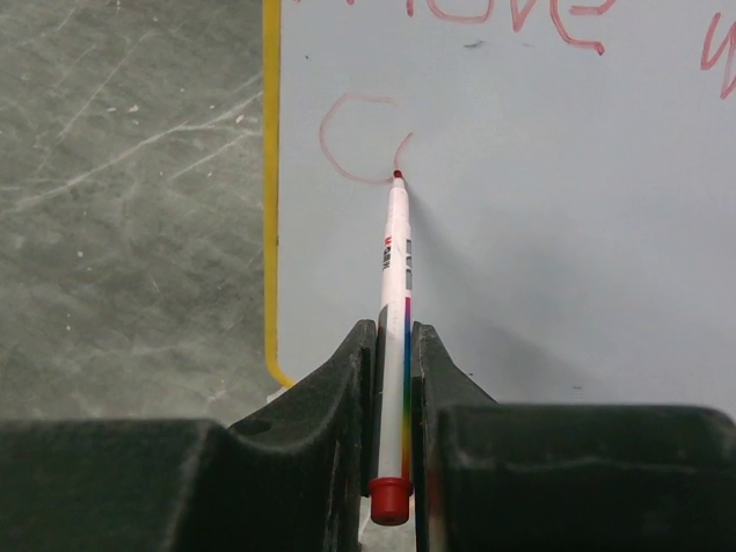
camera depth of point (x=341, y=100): 0.19 metres.
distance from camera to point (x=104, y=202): 0.33 metres.
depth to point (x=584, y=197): 0.20 metres.
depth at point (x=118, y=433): 0.04 metres.
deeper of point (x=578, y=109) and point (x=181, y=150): Point (x=181, y=150).
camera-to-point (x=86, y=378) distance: 0.30 metres.
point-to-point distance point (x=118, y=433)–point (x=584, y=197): 0.20 metres.
